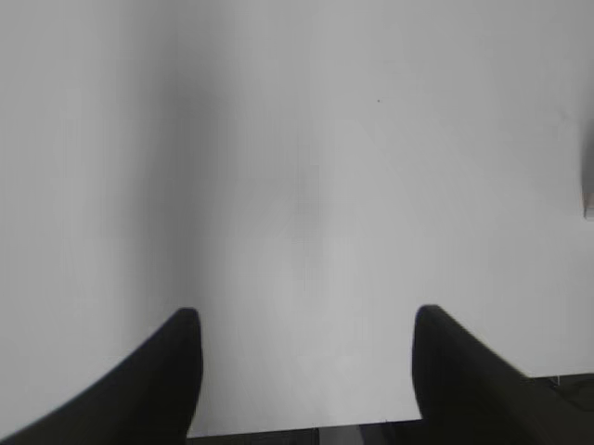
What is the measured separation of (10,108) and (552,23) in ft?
1.288

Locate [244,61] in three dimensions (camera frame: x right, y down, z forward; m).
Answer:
(-0.038, -0.105, 0.328)

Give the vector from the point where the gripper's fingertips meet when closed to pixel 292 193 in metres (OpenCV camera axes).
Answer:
(-0.006, -0.046, 0.211)

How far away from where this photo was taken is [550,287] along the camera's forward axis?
0.338m

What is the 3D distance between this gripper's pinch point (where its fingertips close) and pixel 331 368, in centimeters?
23.1

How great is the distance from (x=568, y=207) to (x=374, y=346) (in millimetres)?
175

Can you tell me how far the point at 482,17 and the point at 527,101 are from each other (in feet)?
0.228

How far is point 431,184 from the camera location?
0.334 metres

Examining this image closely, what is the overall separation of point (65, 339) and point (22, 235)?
8.1 centimetres

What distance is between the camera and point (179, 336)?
102mm

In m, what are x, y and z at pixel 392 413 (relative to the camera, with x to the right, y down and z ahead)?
(0.069, 0.151, 0.336)

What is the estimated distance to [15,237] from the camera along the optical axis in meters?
0.327

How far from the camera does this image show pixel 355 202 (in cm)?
33.3

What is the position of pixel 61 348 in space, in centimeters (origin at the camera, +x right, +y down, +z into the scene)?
(-16.8, 10.1, 32.9)

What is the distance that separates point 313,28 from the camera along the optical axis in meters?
0.329

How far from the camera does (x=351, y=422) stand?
0.336m

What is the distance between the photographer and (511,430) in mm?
69

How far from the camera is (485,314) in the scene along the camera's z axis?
13.26 inches

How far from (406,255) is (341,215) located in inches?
2.20

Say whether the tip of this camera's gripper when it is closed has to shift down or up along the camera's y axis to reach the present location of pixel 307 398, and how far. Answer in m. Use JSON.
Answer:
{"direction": "down", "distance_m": 0.104}

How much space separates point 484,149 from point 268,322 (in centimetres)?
20.2

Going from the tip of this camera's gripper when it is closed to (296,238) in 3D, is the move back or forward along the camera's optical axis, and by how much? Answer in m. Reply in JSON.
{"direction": "forward", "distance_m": 0.212}
